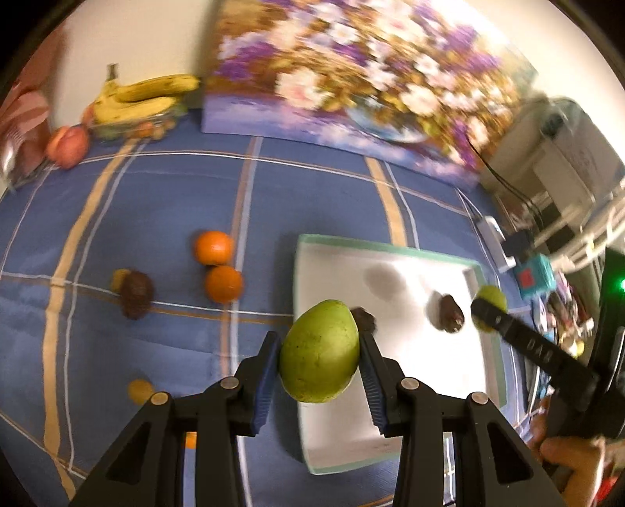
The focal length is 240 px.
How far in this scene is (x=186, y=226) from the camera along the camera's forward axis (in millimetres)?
240

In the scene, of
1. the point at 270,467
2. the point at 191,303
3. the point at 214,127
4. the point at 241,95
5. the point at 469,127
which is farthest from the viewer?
the point at 469,127

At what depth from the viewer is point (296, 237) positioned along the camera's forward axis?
27.4 centimetres

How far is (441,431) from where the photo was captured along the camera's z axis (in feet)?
0.16

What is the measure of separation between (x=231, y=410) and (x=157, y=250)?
22.4cm

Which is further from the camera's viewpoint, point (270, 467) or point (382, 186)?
point (382, 186)

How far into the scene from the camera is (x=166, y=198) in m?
0.25

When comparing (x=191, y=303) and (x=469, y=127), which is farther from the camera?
(x=469, y=127)

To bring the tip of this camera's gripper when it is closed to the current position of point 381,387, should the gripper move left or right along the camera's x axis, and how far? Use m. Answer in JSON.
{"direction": "right", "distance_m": 0.022}

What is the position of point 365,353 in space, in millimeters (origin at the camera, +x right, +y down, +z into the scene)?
(21, 33, 97)

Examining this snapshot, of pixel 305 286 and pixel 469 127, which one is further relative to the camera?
pixel 469 127

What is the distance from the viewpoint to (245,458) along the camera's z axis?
0.528ft

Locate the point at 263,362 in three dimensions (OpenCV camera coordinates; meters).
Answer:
(-0.020, 0.034, 0.087)

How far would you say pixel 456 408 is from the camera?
0.06 meters

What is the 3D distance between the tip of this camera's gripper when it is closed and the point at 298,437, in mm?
128

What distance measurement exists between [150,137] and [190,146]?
8.8 cm

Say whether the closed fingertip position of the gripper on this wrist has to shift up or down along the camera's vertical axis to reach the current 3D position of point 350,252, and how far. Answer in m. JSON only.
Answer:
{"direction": "up", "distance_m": 0.061}

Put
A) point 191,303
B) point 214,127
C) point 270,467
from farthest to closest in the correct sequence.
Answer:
point 214,127, point 191,303, point 270,467

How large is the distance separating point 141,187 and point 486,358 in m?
0.55

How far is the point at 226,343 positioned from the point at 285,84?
362 millimetres

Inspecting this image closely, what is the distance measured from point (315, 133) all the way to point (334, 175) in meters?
0.09

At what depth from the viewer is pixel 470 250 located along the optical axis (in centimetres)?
37.0

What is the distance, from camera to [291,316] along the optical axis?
0.23 m

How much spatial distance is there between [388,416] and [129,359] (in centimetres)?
22.7

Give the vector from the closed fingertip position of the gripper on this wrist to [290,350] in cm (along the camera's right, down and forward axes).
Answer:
(-1.1, -0.2, -3.1)

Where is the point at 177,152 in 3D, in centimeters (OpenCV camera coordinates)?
(-20.9, -18.5, 28.4)

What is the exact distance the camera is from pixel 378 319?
0.846 feet
